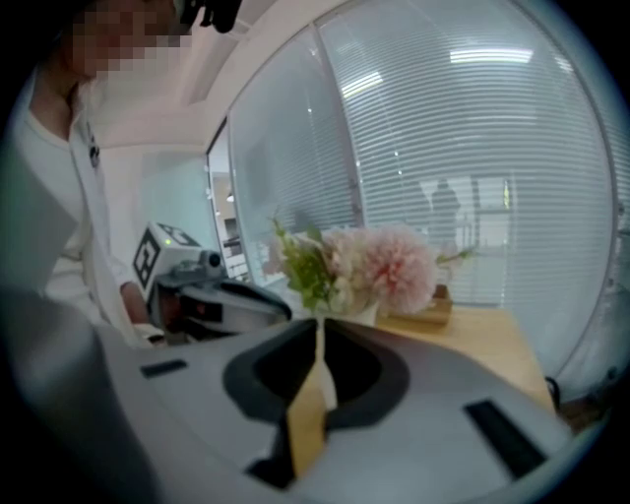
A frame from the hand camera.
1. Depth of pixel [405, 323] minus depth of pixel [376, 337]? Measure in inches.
Pixel [405, 323] is 12.3 inches farther back.
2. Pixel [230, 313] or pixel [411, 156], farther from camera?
That would be pixel [411, 156].
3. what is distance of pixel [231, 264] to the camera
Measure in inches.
Pixel [231, 264] sits about 93.0 inches away.
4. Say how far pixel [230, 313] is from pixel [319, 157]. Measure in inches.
27.2 inches
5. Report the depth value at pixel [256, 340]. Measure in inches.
Estimated at 2.7 inches.
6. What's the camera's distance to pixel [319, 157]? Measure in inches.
The depth is 23.9 inches.
